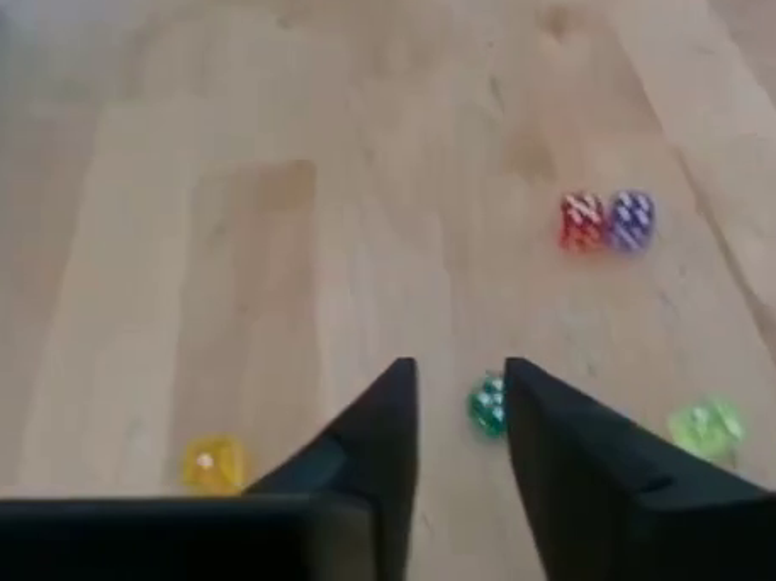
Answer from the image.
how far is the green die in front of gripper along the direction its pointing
1.7 inches

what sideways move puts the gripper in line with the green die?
Right: 0.5 inches

